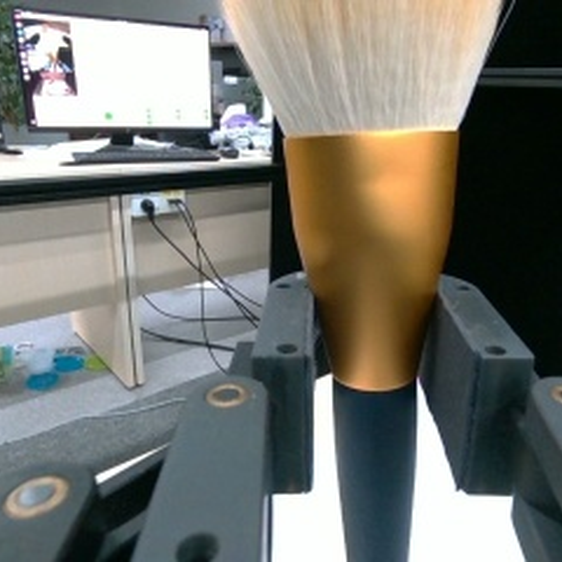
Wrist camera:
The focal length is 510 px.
<question>Which half of the photo should I crop off to keep the gold ferrule, left or right?</question>
<answer>left</answer>
<question>Could the gripper sweep through the whole left half of the photo and hit the gold ferrule?</question>
<answer>no</answer>
